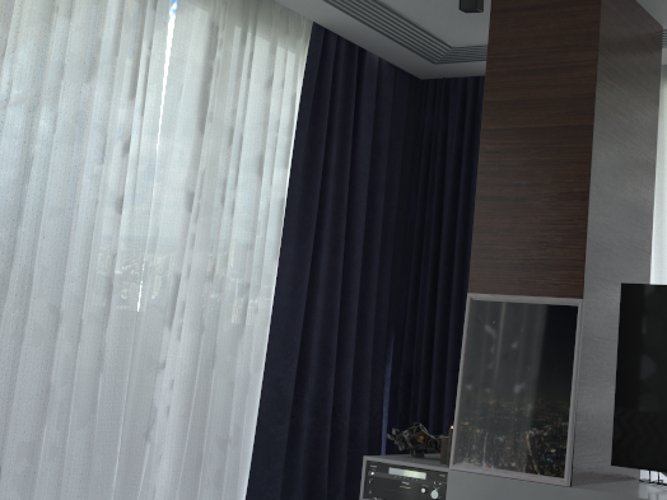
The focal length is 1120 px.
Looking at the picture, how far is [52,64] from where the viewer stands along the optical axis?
4311 millimetres

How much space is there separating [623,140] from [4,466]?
9.04 ft

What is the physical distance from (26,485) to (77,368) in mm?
468

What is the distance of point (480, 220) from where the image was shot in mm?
4627

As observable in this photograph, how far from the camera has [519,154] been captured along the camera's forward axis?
4.57 metres

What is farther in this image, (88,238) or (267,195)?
(267,195)

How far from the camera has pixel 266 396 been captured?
546 centimetres

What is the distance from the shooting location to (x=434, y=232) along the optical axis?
6328 mm

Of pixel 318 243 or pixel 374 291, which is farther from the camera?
pixel 374 291

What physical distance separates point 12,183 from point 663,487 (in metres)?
2.82

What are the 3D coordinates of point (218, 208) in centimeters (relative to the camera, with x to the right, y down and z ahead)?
(-52, -19, 508)

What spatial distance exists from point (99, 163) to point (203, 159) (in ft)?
2.06

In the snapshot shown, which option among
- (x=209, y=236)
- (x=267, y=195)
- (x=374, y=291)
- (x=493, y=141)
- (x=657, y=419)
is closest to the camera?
(x=657, y=419)

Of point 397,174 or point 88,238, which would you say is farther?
point 397,174

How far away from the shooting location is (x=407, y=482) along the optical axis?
466 centimetres

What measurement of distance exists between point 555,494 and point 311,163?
2193 millimetres

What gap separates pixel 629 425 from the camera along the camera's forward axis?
14.2ft

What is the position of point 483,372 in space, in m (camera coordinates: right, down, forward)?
(0.60, 0.48, 4.51)

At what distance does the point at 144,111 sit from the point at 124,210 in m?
0.44

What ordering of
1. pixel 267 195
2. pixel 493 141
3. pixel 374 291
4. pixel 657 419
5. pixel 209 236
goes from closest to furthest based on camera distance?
1. pixel 657 419
2. pixel 493 141
3. pixel 209 236
4. pixel 267 195
5. pixel 374 291

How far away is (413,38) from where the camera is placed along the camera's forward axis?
5703 millimetres

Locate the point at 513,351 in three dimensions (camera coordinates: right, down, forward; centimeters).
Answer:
(71, 40, 445)

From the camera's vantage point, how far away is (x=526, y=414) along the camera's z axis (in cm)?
437
